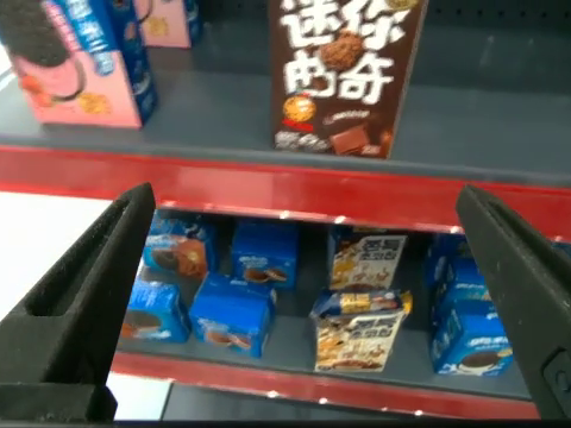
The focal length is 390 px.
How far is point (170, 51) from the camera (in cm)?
38.9
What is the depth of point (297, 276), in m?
0.665
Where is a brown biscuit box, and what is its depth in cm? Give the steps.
Position in the image: (344, 71)
Opposite edges: (274, 79), (408, 79)
Apparent size = 408 − 274 = 134 px
True size ≈ 8.6 cm
Depth = focal length × true size ÷ apparent size = 390 × 8.6 ÷ 134 = 25.0 cm
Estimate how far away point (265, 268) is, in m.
0.630
